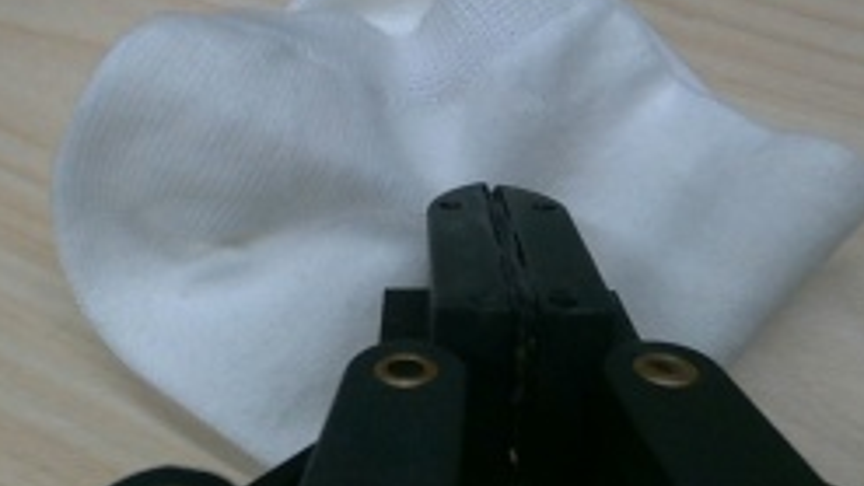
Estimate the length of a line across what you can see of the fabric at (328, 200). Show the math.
Physical size ≈ 9.0 cm
Endpoints: (65, 259), (731, 110)
Apparent size = √((731 − 65)² + (259 − 110)²) = 682 px
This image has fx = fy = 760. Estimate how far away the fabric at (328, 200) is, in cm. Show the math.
Distance = focal length × physical size / apparent size = 760 × 9.0 / 682 = 10.0 cm
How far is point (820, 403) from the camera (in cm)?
10.6
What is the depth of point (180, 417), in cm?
9.5
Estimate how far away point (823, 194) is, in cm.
9.4
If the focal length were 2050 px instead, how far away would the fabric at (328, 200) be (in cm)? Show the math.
Distance = focal length × physical size / apparent size = 2050 × 9.0 / 682 = 27.1 cm
